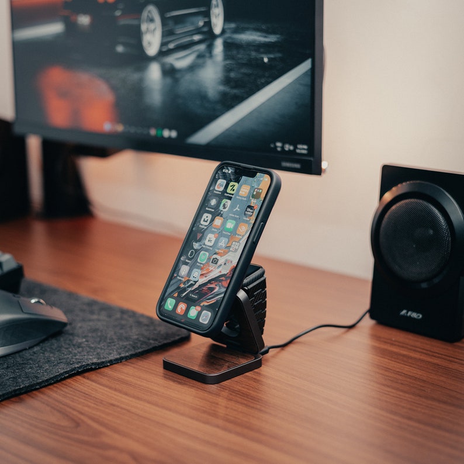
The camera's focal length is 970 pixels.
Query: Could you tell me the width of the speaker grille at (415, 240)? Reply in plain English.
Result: That'd be about 7.4 centimeters.
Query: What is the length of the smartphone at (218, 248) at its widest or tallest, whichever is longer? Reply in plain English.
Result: Looks like 14.3 centimeters.
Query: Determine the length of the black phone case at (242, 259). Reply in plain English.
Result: Roughly 14.1 centimeters.
